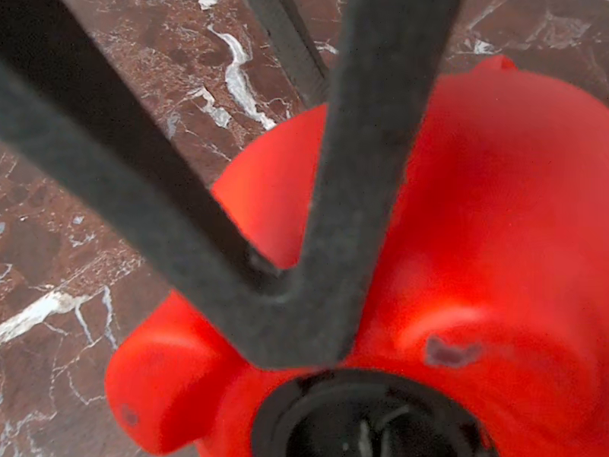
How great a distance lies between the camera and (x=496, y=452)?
86 millimetres

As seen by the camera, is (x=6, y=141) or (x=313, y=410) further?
(x=313, y=410)

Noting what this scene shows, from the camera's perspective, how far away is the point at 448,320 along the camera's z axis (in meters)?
0.072

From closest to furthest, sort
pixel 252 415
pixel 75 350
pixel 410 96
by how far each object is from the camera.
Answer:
1. pixel 410 96
2. pixel 252 415
3. pixel 75 350

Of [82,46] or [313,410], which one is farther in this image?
[313,410]

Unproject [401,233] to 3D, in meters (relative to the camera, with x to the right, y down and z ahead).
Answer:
(0.016, 0.000, 0.080)

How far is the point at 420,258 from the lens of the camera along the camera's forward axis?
3.05 inches

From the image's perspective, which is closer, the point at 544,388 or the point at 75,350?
the point at 544,388

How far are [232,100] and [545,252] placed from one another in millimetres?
212

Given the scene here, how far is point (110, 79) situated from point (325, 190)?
0.028m

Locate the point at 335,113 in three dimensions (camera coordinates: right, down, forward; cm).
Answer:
(0.3, -1.1, 5.0)

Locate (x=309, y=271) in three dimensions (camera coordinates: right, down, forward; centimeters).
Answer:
(0.1, 0.5, 6.7)

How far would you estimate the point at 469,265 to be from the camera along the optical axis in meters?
0.075

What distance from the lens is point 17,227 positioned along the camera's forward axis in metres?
0.250

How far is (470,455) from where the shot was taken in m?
0.087

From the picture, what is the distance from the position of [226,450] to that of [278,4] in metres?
0.100

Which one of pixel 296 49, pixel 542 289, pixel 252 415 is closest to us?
pixel 542 289

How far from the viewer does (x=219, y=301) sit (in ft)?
0.241

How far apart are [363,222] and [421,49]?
23mm

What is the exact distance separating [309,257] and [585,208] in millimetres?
49

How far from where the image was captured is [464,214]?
79 mm

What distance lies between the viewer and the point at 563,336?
0.070 metres

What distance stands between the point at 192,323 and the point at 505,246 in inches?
2.00
